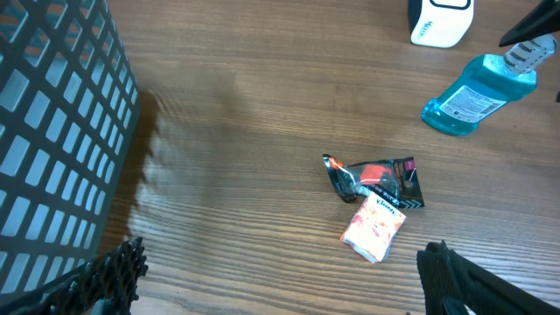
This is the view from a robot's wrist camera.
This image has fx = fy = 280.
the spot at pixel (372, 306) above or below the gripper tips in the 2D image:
below
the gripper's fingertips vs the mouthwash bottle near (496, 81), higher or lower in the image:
lower
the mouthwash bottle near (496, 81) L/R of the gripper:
right
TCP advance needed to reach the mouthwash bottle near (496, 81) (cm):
26.7
